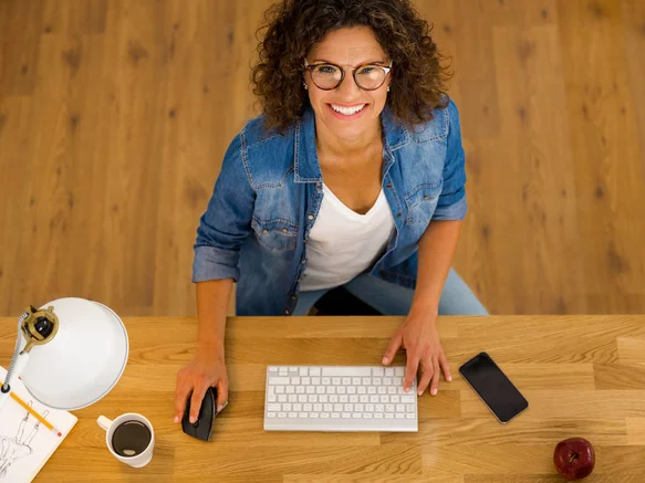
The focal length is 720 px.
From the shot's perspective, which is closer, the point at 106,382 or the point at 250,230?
the point at 106,382

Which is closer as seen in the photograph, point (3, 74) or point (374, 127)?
point (374, 127)

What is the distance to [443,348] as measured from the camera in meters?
1.52

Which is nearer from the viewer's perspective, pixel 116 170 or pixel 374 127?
pixel 374 127

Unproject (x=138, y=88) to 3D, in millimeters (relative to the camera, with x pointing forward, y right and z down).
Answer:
(2879, -734, -610)

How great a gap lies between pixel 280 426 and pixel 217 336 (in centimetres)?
23

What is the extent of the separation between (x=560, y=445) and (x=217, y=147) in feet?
5.95

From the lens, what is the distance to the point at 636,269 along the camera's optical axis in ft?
8.42

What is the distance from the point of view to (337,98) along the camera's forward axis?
137 cm

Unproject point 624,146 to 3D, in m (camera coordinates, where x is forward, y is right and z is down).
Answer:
(2.72, 1.14, -0.36)

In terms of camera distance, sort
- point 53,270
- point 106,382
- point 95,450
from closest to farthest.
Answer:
point 106,382
point 95,450
point 53,270

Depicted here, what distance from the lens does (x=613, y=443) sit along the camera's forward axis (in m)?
1.41

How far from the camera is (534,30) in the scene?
292 centimetres

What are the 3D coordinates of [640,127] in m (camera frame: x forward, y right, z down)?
(2.74, 1.21, -0.43)

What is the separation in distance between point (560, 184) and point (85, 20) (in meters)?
2.04

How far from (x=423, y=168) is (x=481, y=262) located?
110 centimetres

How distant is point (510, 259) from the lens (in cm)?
260

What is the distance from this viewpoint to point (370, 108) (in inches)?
56.2

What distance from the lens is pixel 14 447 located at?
4.67 feet

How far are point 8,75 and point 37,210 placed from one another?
0.63 metres

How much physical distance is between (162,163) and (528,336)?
66.8 inches

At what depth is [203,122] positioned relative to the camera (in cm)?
282

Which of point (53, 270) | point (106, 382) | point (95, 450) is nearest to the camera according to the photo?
point (106, 382)
